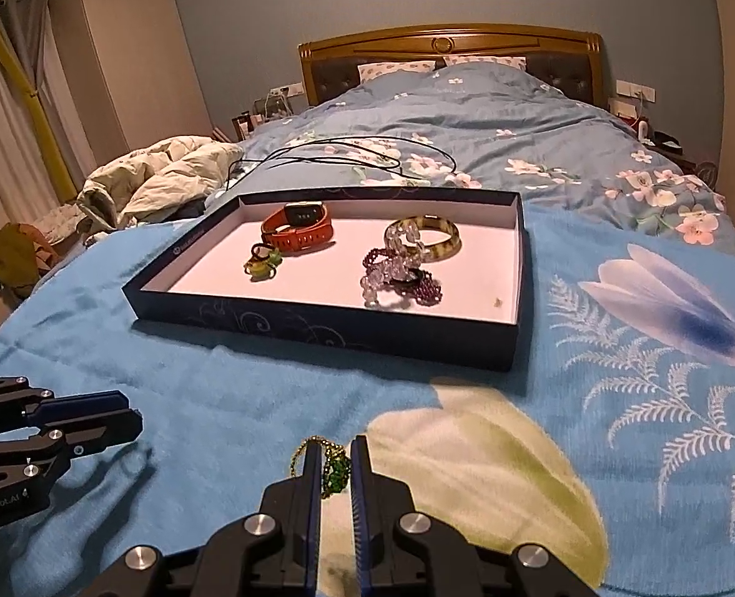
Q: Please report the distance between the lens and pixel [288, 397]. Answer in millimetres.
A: I'd say 199 millimetres.
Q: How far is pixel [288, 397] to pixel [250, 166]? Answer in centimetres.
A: My estimate is 104.3 centimetres.
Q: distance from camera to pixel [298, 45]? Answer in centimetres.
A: About 214.4 centimetres.
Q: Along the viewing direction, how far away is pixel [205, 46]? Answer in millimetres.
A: Around 2299 millimetres.
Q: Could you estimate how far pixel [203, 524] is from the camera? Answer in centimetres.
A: Its depth is about 13.9 centimetres.
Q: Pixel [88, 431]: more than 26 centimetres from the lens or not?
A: no
